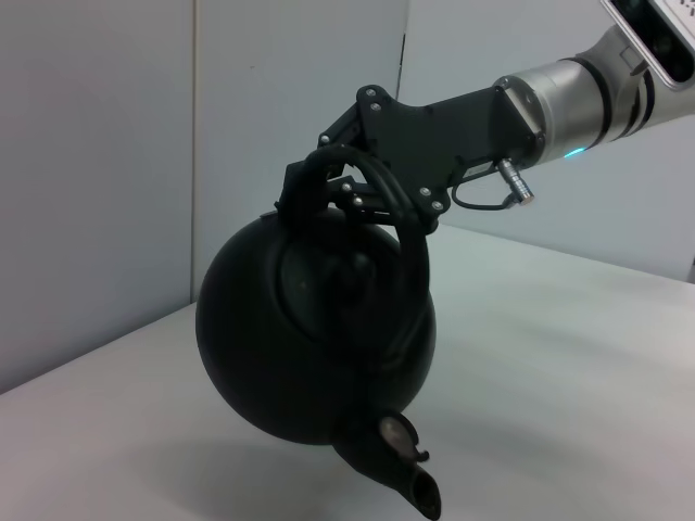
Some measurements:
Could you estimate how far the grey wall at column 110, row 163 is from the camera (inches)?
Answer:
19.2 in.
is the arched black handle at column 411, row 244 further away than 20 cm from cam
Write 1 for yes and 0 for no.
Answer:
1
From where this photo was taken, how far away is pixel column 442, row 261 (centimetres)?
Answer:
77.4 cm.
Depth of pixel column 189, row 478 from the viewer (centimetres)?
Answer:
39.2 cm.
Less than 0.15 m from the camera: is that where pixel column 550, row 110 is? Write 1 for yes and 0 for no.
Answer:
0
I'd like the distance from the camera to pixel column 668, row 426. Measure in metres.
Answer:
0.487 m.
